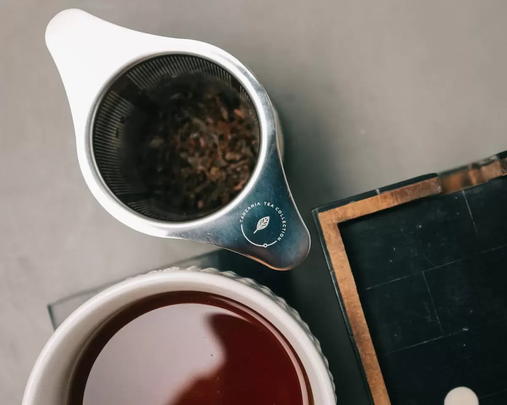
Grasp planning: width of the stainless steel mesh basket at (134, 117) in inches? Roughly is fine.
2 in

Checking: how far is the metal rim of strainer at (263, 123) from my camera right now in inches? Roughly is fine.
8 in

